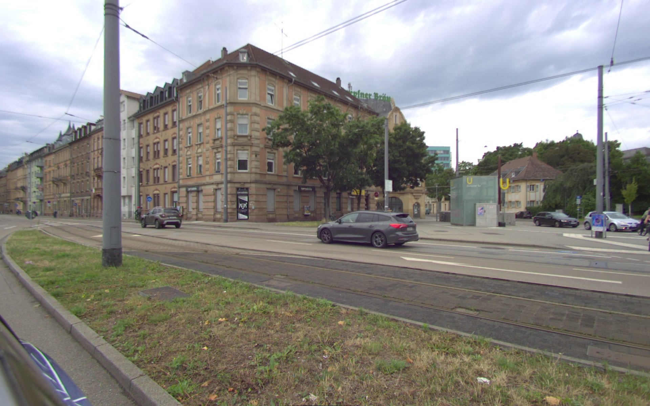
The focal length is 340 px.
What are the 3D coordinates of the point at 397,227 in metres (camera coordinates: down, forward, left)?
(0.94, 12.62, -2.91)

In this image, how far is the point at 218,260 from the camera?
32.9 feet

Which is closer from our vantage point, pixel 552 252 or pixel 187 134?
pixel 552 252

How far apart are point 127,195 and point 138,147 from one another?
7675 millimetres

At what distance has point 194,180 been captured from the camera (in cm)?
3789

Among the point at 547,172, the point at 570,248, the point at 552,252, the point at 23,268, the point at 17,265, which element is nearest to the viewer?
the point at 23,268

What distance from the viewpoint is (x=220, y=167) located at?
34.3 meters

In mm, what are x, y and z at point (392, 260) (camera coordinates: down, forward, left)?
(1665, 9868, -2120)

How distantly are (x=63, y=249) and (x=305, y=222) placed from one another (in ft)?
73.0

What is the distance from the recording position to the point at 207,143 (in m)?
35.9

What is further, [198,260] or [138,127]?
[138,127]

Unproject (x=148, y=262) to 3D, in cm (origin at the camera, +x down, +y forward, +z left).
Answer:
(151, 874, 445)

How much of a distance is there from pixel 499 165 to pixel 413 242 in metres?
68.0

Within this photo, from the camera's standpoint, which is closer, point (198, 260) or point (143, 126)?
point (198, 260)

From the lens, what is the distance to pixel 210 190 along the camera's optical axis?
35.5m

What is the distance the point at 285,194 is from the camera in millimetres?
36549

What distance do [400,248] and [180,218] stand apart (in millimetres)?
18736

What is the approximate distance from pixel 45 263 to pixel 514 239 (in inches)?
728

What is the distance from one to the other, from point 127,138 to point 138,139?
4.61 meters

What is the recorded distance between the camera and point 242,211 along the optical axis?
3364cm

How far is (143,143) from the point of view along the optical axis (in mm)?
46800

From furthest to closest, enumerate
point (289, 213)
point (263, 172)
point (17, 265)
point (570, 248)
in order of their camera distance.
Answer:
point (289, 213) → point (263, 172) → point (570, 248) → point (17, 265)

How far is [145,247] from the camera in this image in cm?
1363
